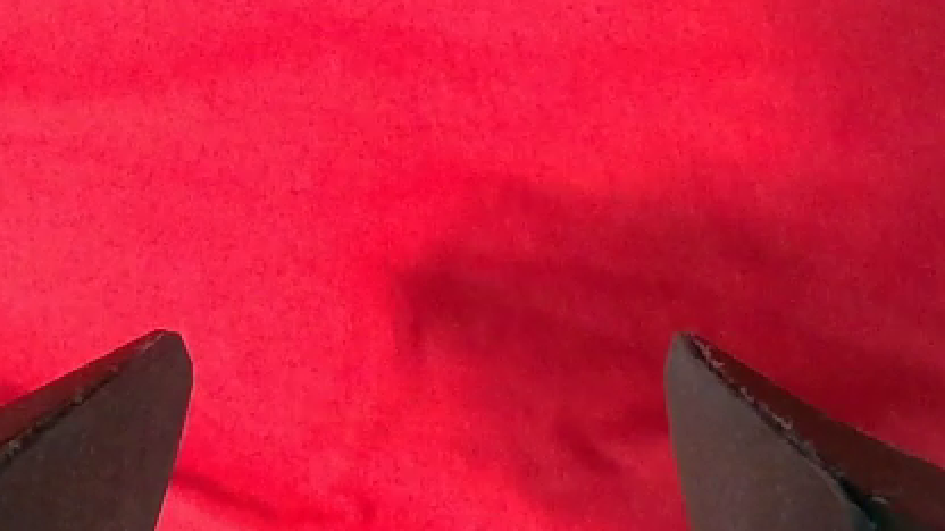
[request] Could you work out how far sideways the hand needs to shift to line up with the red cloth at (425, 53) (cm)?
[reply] 0.2 left
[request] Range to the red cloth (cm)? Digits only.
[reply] 18.6
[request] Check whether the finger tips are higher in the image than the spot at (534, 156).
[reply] no
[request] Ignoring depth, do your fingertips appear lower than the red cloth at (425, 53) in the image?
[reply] yes
